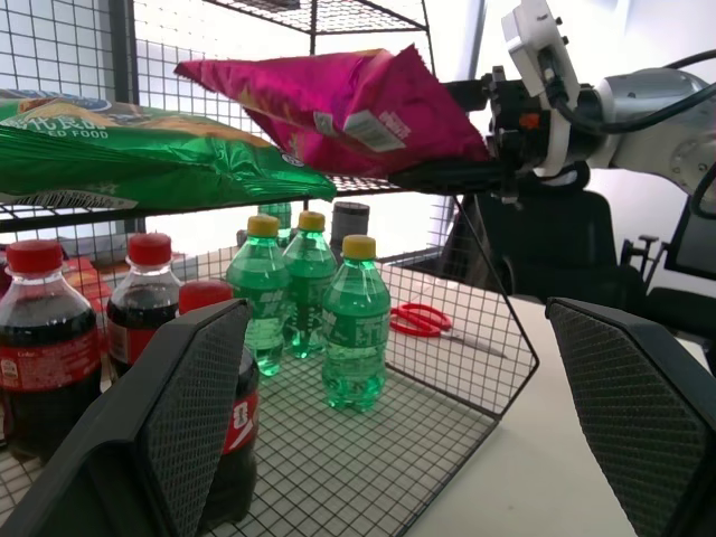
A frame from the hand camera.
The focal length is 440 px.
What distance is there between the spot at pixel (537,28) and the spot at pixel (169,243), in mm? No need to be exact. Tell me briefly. My estimate is 282 mm.
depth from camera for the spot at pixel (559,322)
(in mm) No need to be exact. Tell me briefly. I'd estimate 100 mm.
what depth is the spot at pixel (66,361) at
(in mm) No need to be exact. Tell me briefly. That's 282 mm.
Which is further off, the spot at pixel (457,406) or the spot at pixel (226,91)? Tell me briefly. Probably the spot at pixel (457,406).
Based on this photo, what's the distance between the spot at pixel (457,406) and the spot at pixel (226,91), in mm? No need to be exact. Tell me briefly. Around 344 mm, point to point.
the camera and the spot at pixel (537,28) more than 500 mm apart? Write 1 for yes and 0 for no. 0
